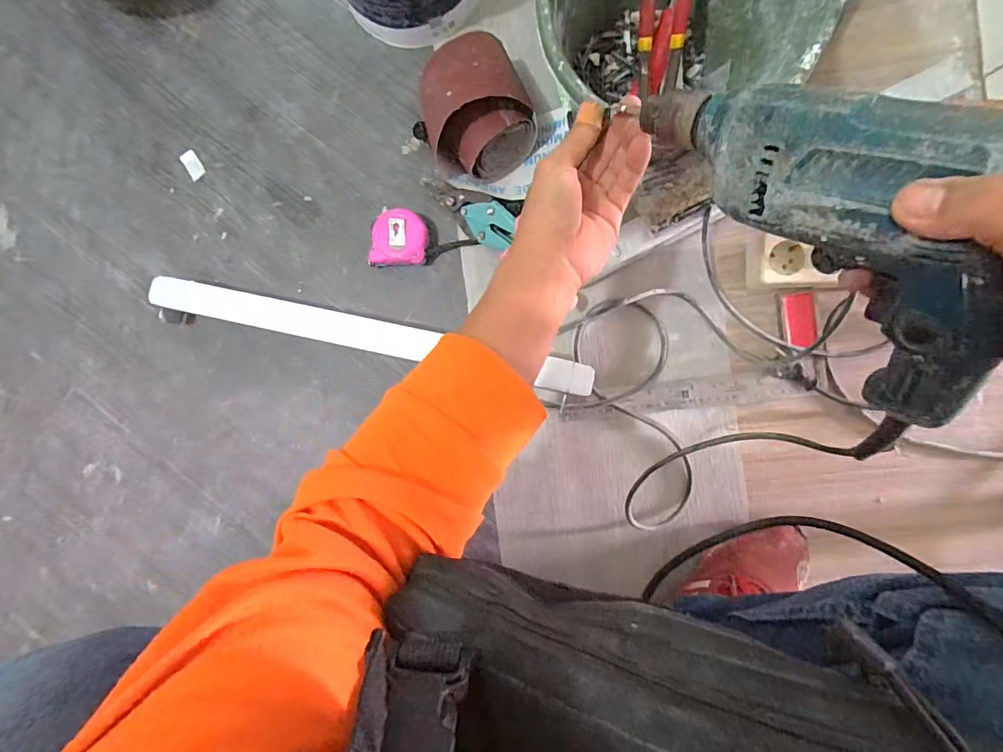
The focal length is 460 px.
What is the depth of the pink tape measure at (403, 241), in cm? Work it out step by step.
Edges: (370, 237), (430, 237)
Actual span ≈ 7.2 cm
Span in pixels = 430 − 370 = 60 px
Depth = focal length × actual span ÷ span in pixels = 460 × 7.2 ÷ 60 = 55.2 cm
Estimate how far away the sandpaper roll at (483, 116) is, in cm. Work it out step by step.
Edges: (480, 30), (480, 181)
Actual span ≈ 16.7 cm
Span in pixels = 181 − 30 = 151 px
Depth = focal length × actual span ÷ span in pixels = 460 × 16.7 ÷ 151 = 50.9 cm
